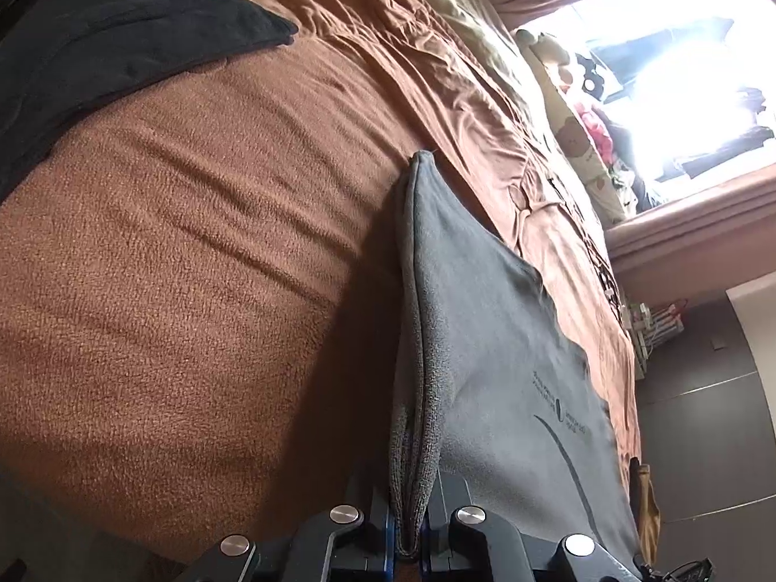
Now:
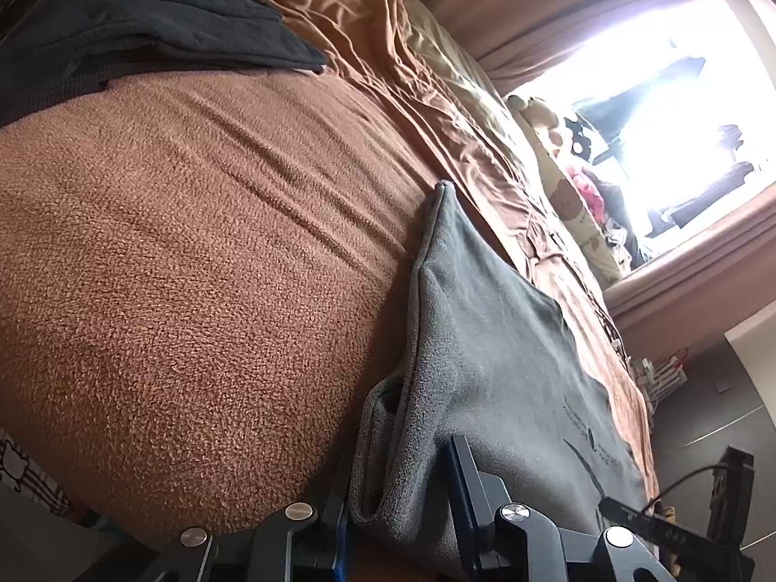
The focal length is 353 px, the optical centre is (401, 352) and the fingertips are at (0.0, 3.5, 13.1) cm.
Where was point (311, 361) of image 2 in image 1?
[263, 409]
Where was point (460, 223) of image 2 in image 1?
[434, 204]
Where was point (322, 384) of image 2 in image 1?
[274, 425]
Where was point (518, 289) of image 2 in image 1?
[494, 263]
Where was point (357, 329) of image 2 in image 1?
[306, 364]
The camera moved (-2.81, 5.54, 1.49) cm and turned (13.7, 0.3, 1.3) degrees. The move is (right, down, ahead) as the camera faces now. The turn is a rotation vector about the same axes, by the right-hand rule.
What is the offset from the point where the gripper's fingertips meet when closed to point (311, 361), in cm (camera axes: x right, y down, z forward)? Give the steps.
In image 1: (263, 409)
Lens distortion: small
Without the rotation = (263, 409) rotated by (-13.7, -0.3, -1.3) degrees = (253, 505)
Parallax in y = 505 - 361 = 144 px
Pixels from centre = 505 - 352 = 153 px
Depth = (focal length × move down - pixels from centre × move ahead) / parallax = (353 × 5.54 - 153 × 1.49) / 144 = (1955.62 - 227.97) / 144 = 1727.65 / 144 = 12.0 cm
Right of the camera = (x - centre x) × depth / focal length = (311 - 401) × 12.0 / 353 = -3.1 cm
Down from the camera = (y - centre y) × depth / focal length = (361 - 352) × 12.0 / 353 = 0.3 cm
Offset = (right, down, depth) - fingertips = (-3.1, 0.3, 12.0) - (0.0, 3.5, 13.1) = (-3.1, -3.2, -1.1) cm
Between the fingers? no
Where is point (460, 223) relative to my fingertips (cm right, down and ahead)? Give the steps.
In image 1: (434, 204)
Lens distortion: small
Without the rotation = (434, 204) rotated by (-13.7, -0.3, -1.3) degrees = (428, 295)
Parallax in y = 295 - 223 = 72 px
Pixels from centre = 295 - 352 = -57 px
Depth = (focal length × move down - pixels from centre × move ahead) / parallax = (353 × 5.54 - (-57) × 1.49) / 72 = (1955.62 - (-84.93)) / 72 = 2040.55 / 72 = 28.3 cm
Right of the camera ≈ 5.0 cm
Down from the camera ≈ -11.0 cm
Offset = (right, down, depth) - fingertips = (5.0, -11.0, 28.3) - (0.0, 3.5, 13.1) = (5.0, -14.5, 15.2) cm
Between the fingers? no
